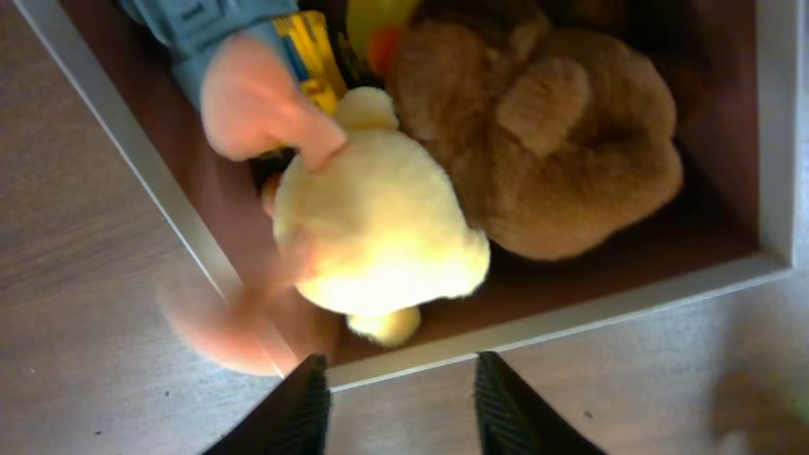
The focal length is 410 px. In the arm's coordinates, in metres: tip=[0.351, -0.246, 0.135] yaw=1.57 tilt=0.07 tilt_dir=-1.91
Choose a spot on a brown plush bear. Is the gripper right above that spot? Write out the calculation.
Brown plush bear: at (535, 105)
Where the gripper would land: (412, 269)
Error right in the image ≈ 0.035 m
Error up in the image ≈ 0.053 m
Image right, in the arm's axes = (cos(yaw), sin(yaw)) = (cos(1.57), sin(1.57)) = (0.001, 1.000)
Image up, in the arm's axes = (-sin(yaw), cos(yaw)) = (-1.000, 0.001)
Move = error right × image right + error up × image up = 0.035 × (0.001, 1.000) + 0.053 × (-1.000, 0.001) = (-0.053, 0.035) m
Goal = tip + move = (0.351, -0.246) + (-0.053, 0.035) = (0.298, -0.211) m
Distance to move = √((-0.053)² + 0.035²) = 0.064 m
Lined up (within 0.02 m)? 0.064 ≥ 0.02, so no
